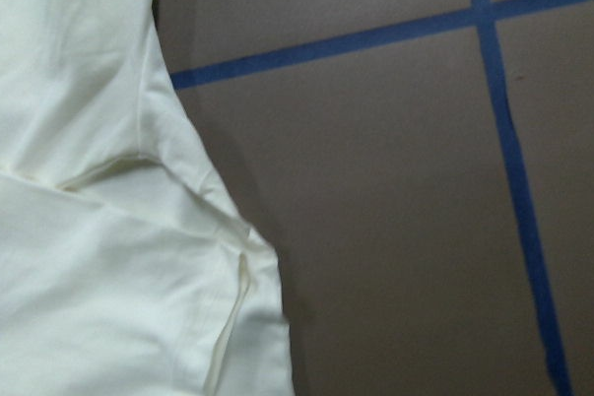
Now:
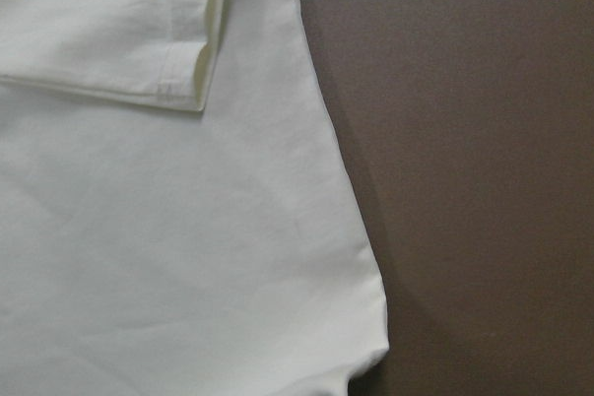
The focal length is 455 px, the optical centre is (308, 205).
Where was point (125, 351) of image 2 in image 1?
out of view
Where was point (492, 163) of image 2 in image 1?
out of view
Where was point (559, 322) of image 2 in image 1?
out of view
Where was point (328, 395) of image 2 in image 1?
out of view
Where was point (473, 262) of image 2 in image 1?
out of view
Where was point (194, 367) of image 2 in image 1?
out of view
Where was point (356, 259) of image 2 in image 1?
out of view
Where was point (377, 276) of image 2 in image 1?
out of view
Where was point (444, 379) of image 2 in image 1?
out of view
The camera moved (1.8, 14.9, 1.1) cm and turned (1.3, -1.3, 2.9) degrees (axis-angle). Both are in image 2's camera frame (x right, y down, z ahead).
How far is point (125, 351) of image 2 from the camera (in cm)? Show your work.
Match in image 1: out of view, so can't triangulate
Depth: about 22.4 cm
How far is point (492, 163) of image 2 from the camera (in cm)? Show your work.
Match in image 1: out of view, so can't triangulate
Depth: about 20.9 cm
